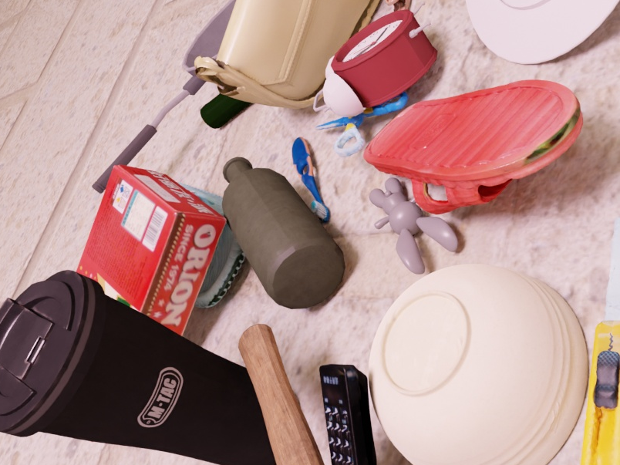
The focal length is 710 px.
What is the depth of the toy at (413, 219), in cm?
57.5
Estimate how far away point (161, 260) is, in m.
0.645
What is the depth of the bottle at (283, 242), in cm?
65.9
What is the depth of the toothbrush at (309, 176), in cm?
70.2
